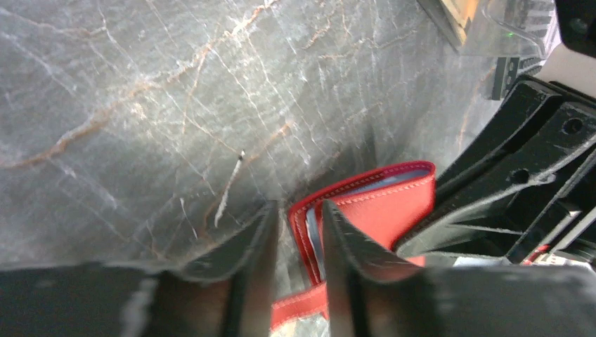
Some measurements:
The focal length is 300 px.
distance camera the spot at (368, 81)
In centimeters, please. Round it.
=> 19
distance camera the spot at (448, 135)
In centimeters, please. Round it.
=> 30
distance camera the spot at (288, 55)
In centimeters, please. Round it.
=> 14
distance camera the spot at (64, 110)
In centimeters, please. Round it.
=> 9
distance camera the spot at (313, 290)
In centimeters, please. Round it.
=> 16
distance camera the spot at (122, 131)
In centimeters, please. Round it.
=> 10
